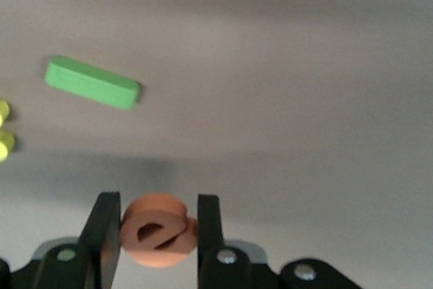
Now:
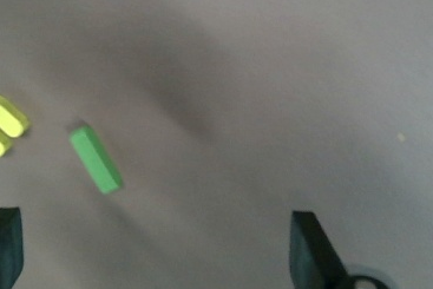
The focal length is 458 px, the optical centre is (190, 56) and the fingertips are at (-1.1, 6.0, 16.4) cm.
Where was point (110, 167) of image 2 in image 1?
[112, 79]
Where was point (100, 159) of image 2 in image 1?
[95, 78]
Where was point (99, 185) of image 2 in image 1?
[116, 104]
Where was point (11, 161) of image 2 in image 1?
[26, 152]
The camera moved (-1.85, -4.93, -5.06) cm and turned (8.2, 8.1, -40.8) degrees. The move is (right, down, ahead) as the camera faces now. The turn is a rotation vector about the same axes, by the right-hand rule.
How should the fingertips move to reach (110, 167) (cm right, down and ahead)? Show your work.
Match in image 1: (112, 79)
Lens distortion: small
Corrected for the turn = (112, 79) rotated by (-8.2, -8.1, 40.8) degrees = (29, 60)
Shift in y = 60 − 167 = -107 px
Pixels from centre = 60 − 56 = 4 px
Depth = (focal length × move down − pixels from centre × move ahead) ÷ shift = (458 × (-4.93) − 4 × (-5.06)) ÷ (-107) = (-2257.94 − (-20.24)) ÷ (-107) = -2237.7 ÷ (-107) = 20.9 cm
Right of the camera = (x − centre x) × depth ÷ focal length = (110 − 190) × 20.9 ÷ 458 = -3.7 cm
Down from the camera = (y − centre y) × depth ÷ focal length = (167 − 56) × 20.9 ÷ 458 = 5.1 cm
From the fingertips = (right, down, depth) − fingertips = (-3.7, 5.1, 20.9) − (-1.1, 6.0, 16.4) = (-2.6, -0.9, 4.5) cm
Would the fingertips close on that exact spot? no
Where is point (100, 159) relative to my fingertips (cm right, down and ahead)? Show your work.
Match in image 1: (95, 78)
Lens distortion: small
Corrected for the turn = (95, 78) rotated by (-8.2, -8.1, 40.8) degrees = (16, 47)
Shift in y = 47 − 159 = -112 px
Pixels from centre = 47 − 56 = -9 px
Depth = (focal length × move down − pixels from centre × move ahead) ÷ shift = (458 × (-4.93) − (-9) × (-5.06)) ÷ (-112) = (-2257.94 − 45.54) ÷ (-112) = -2303.48 ÷ (-112) = 20.6 cm
Right of the camera = (x − centre x) × depth ÷ focal length = (100 − 190) × 20.6 ÷ 458 = -4.0 cm
Down from the camera = (y − centre y) × depth ÷ focal length = (159 − 56) × 20.6 ÷ 458 = 4.6 cm
From the fingertips = (right, down, depth) − fingertips = (-4.0, 4.6, 20.6) − (-1.1, 6.0, 16.4) = (-2.9, -1.4, 4.2) cm
Would the fingertips close on that exact spot? no
